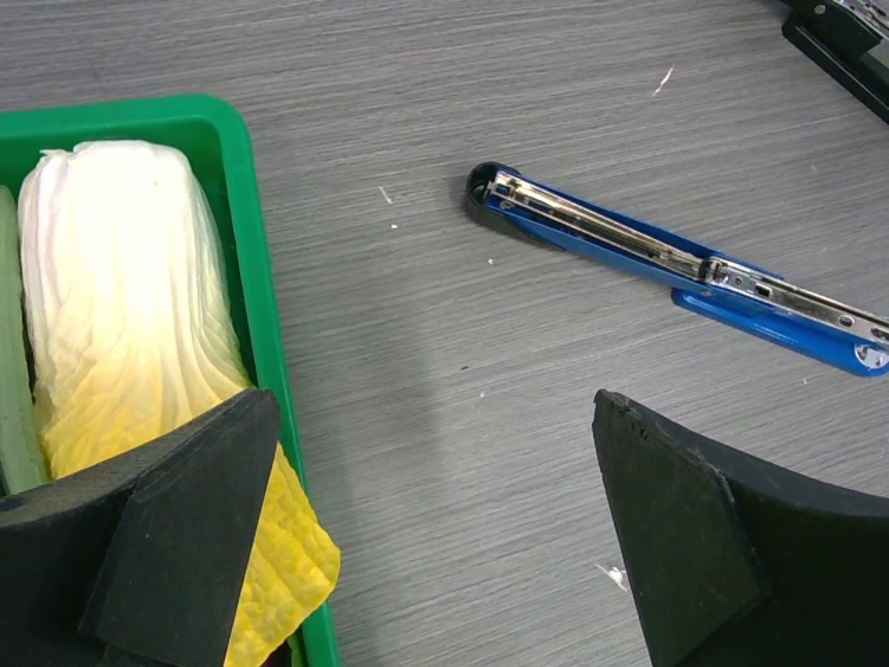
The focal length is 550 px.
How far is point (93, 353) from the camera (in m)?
0.188
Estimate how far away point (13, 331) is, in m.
0.192
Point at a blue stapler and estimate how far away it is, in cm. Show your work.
Position in the image: (717, 285)
Endpoints: (672, 288), (691, 240)
Size in the image = √((691 - 672)² + (288 - 240)²) = 52 px
Actual size ≈ 2.8 cm
Distance from the camera = focal length × actual size / size in the image = 550 × 2.8 / 52 = 29.6 cm
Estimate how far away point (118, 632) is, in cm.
7.6
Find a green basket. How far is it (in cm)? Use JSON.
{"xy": [192, 124], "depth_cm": 22.1}
